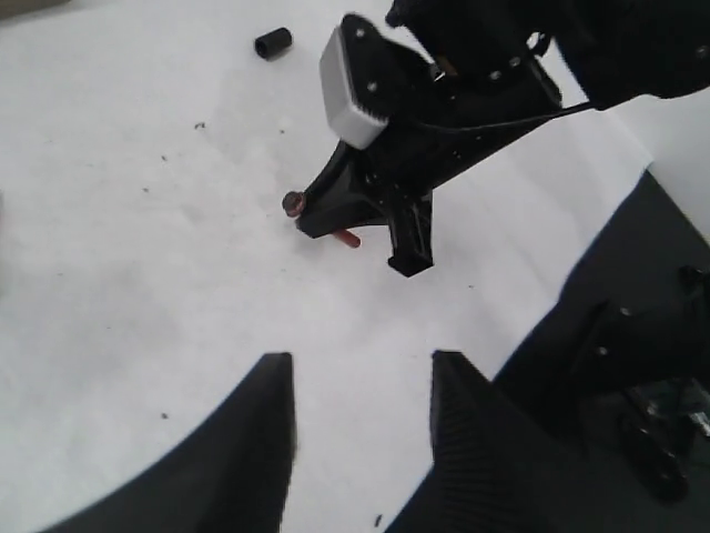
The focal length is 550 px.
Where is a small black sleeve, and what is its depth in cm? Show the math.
Location: (273, 42)
Opposite edges: (256, 54), (292, 36)
Size in pixels = sqrt((292 - 256)^2 + (54 - 36)^2) = 40 px
True size ≈ 3.8 cm
Depth = focal length * true size / size in pixels = 550 * 3.8 / 40 = 52.2 cm
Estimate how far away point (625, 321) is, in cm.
54.2
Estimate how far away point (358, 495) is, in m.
0.364
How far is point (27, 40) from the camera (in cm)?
38.5
